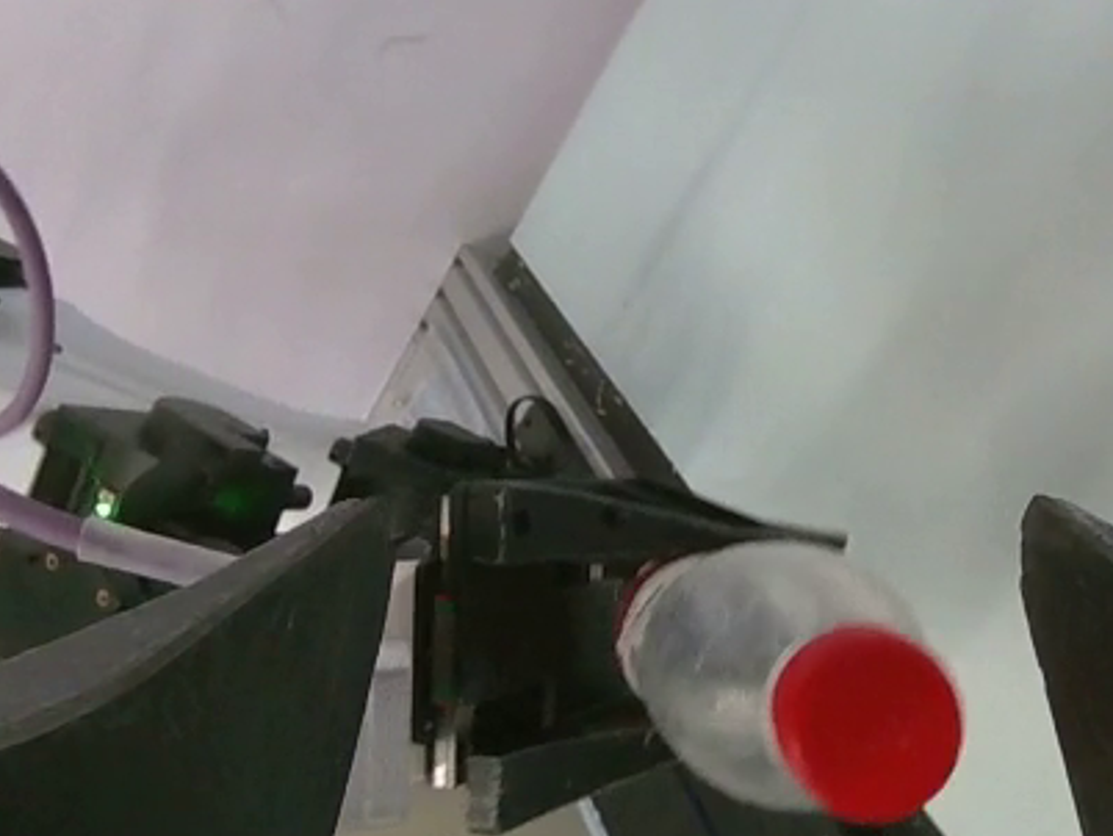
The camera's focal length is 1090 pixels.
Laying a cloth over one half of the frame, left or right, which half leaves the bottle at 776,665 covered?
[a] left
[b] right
b
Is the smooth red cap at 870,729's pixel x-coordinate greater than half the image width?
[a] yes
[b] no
a
